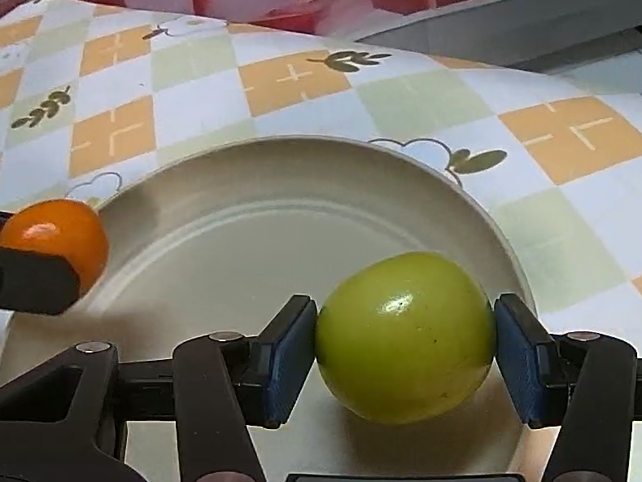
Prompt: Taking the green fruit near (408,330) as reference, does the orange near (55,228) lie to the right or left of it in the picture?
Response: left

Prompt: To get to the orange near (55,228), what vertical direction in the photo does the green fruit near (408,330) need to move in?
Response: up

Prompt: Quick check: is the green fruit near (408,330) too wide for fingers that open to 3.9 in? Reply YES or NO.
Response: NO

